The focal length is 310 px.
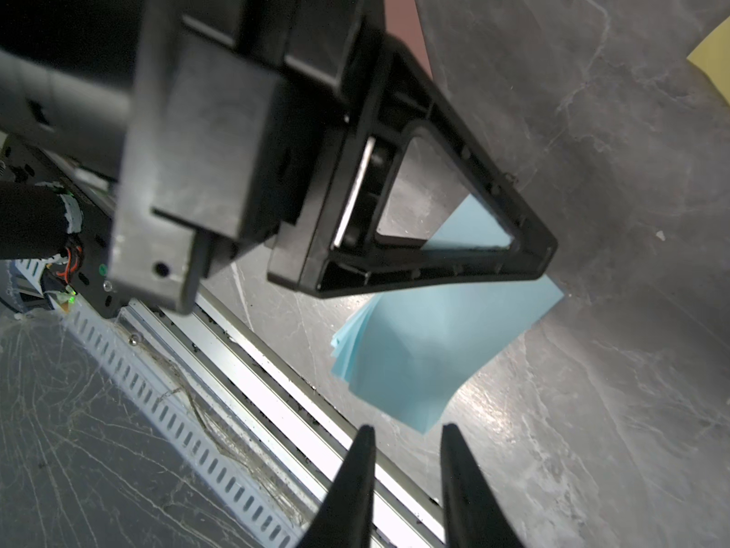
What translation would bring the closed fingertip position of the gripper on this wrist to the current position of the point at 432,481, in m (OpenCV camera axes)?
(0.041, 0.096, 0.133)

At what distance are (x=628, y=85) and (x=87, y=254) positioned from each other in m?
0.456

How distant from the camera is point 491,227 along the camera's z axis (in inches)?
3.94

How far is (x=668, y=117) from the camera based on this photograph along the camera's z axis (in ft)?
0.528

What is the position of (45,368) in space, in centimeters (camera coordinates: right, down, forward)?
(-33.6, 9.4, 36.6)

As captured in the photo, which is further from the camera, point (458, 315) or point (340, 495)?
point (458, 315)

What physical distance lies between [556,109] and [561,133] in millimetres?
15

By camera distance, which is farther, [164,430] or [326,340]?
[164,430]

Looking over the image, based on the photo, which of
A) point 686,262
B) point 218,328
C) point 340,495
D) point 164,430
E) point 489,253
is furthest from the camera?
point 164,430

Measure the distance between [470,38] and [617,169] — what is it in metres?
0.123

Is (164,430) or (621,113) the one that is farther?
(164,430)

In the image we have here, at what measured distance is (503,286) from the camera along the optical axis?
0.351ft

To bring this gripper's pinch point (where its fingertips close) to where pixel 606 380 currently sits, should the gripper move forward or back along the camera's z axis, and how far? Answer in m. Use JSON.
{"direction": "forward", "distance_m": 0.087}

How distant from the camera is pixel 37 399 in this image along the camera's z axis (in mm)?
377

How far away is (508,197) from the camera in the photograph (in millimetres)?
91

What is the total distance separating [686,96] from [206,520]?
47.5cm

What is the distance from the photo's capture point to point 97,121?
0.237 feet

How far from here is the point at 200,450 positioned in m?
0.302

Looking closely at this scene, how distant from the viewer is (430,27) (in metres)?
0.205

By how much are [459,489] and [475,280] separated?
5.6cm

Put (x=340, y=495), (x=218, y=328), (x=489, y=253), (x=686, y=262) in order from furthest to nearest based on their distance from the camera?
(x=218, y=328) > (x=686, y=262) > (x=489, y=253) > (x=340, y=495)

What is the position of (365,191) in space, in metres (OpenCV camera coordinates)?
(0.001, -0.022, 0.086)

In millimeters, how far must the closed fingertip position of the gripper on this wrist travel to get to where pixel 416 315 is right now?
40

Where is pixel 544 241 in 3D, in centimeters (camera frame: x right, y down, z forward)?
(6.0, -1.0, 9.7)

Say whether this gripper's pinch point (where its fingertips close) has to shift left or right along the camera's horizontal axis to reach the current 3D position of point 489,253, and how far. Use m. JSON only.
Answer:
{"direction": "right", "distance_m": 0.032}

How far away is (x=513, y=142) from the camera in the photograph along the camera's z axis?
0.192 m

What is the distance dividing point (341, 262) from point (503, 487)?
217 mm
